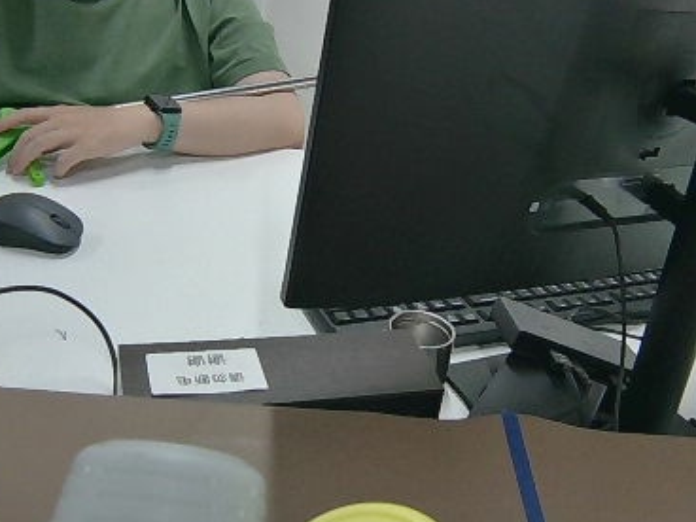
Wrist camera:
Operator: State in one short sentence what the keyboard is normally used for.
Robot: It is used for typing on a computer.
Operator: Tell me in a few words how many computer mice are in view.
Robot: One mouse
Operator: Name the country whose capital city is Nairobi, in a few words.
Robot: Kenya
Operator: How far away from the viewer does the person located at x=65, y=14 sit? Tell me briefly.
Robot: The z-distance from the camera to the person located at x=65, y=14 is 120.5cm.
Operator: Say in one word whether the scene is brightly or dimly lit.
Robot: Bright
